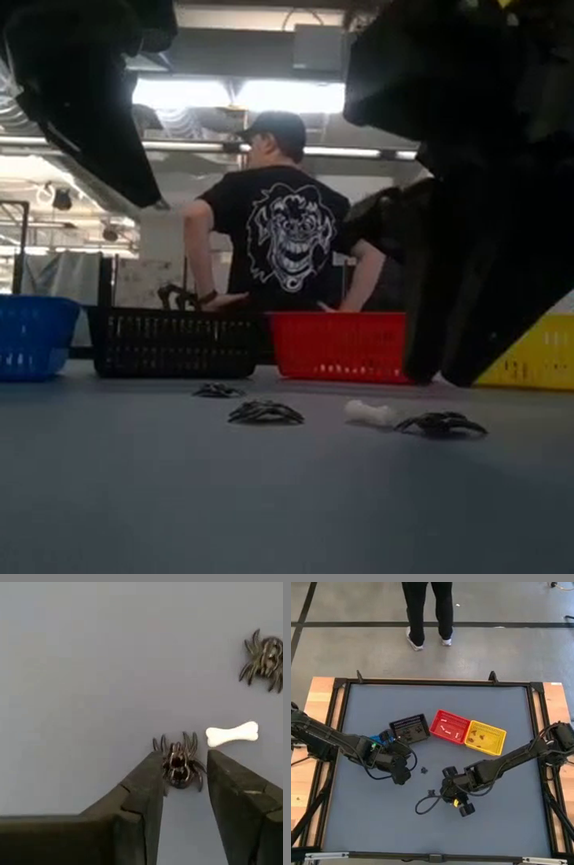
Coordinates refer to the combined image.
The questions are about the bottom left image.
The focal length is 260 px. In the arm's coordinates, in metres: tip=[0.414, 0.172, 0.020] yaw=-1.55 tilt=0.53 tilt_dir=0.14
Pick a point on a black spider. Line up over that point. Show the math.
Black spider: at (178, 760)
Where the gripper would land: (183, 766)
Offset right in the image ~ -0.002 m
Offset up in the image ~ 0.003 m
Image right, in the arm's axes = (cos(yaw), sin(yaw)) = (cos(-1.55), sin(-1.55)) = (0.021, -1.000)
Image up, in the arm's axes = (-sin(yaw), cos(yaw)) = (1.000, 0.021)
Move = offset right * image right + offset up * image up = -0.002 * (0.021, -1.000) + 0.003 * (1.000, 0.021) = (0.003, 0.002) m
Goal = tip + move = (0.414, 0.172) + (0.003, 0.002) = (0.417, 0.174) m
Length of the move = sqrt(0.003**2 + 0.002**2) = 0.004 m
Already lined up (within 0.02 m)? 0.004 < 0.02, so yes
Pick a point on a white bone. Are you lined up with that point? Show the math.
White bone: at (232, 734)
Where the gripper would land: (183, 766)
Offset right in the image ~ 0.024 m
Offset up in the image ~ 0.016 m
Image right, in the arm's axes = (cos(yaw), sin(yaw)) = (cos(-1.55), sin(-1.55)) = (0.021, -1.000)
Image up, in the arm's axes = (-sin(yaw), cos(yaw)) = (1.000, 0.021)
Move = offset right * image right + offset up * image up = 0.024 * (0.021, -1.000) + 0.016 * (1.000, 0.021) = (0.017, -0.024) m
Goal = tip + move = (0.414, 0.172) + (0.017, -0.024) = (0.431, 0.148) m
Length of the move = sqrt(0.017**2 + (-0.024)**2) = 0.029 m
Lined up (within 0.02 m)? 0.029 >= 0.02, so no
